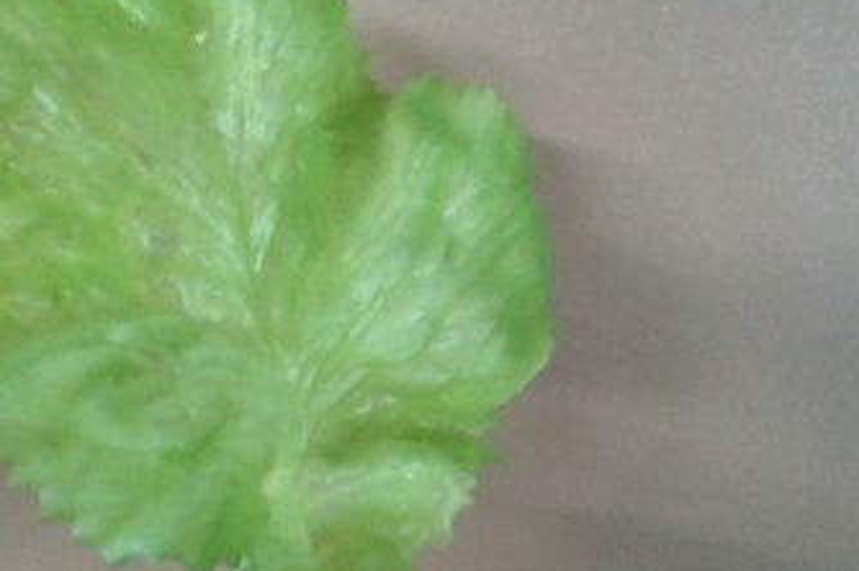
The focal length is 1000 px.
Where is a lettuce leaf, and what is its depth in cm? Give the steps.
Location: (235, 284)
Opposite edges: (5, 461), (346, 9)
Size in pixels = √((346 − 5)² + (461 − 9)²) = 566 px
True size ≈ 7.5 cm
Depth = focal length × true size / size in pixels = 1000 × 7.5 / 566 = 13.3 cm
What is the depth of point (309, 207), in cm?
13.4
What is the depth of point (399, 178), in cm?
13.6
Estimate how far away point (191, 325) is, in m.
0.132
